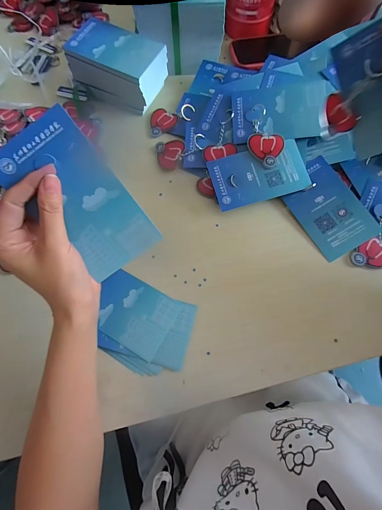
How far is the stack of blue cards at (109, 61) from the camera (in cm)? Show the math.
Endpoints: (63, 45), (163, 84)
True size ≈ 17.5 cm
Apparent size = √((163 - 63)² + (84 - 45)²) = 107 px
Focal length ≈ 260 px
Depth = focal length × true size / apparent size = 260 × 17.5 / 107 = 42.5 cm
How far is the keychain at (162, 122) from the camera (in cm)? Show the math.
Endpoints: (158, 108), (158, 136)
True size ≈ 4.7 cm
Apparent size = 136 - 108 = 28 px
Depth = focal length × true size / apparent size = 260 × 4.7 / 28 = 43.6 cm
